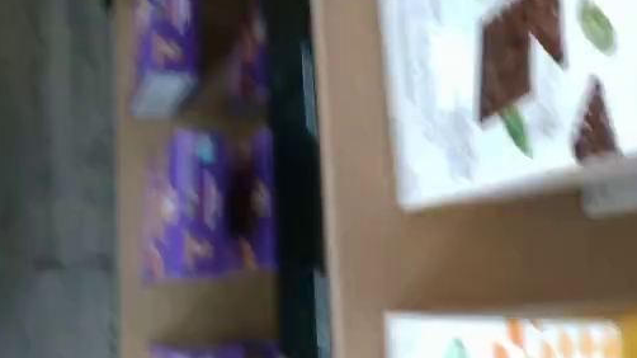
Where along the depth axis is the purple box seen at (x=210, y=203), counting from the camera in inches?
29 inches
